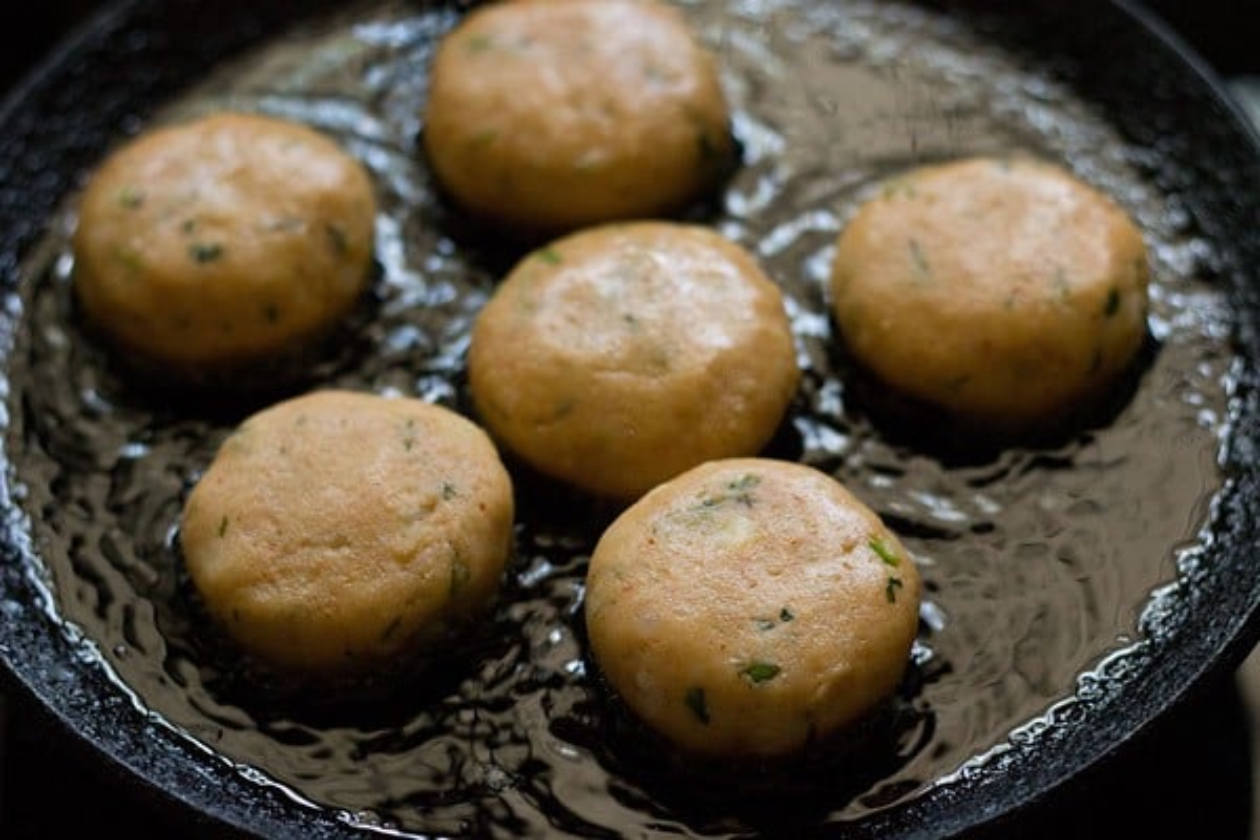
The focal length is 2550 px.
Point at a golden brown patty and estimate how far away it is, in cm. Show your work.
Location: (750, 605)
Opposite edges: (586, 605), (918, 605)
Apparent span = 918 - 586 = 332 px
Real span ~ 5.9 cm
Distance from the camera = focal length * real span / apparent span = 2550 * 5.9 / 332 = 45.3 cm
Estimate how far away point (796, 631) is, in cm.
44.8
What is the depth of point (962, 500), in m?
0.491
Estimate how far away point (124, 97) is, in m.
0.565
